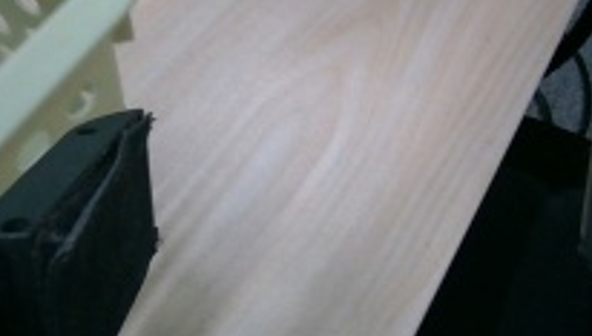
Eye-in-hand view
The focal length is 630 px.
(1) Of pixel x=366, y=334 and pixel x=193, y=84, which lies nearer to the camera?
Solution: pixel x=366, y=334
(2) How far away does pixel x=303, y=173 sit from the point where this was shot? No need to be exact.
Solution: about 20 centimeters
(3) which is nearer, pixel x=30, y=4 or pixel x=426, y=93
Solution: pixel x=30, y=4
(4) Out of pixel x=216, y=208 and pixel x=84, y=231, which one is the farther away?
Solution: pixel x=216, y=208
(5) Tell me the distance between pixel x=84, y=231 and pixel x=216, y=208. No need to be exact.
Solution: about 11 centimeters
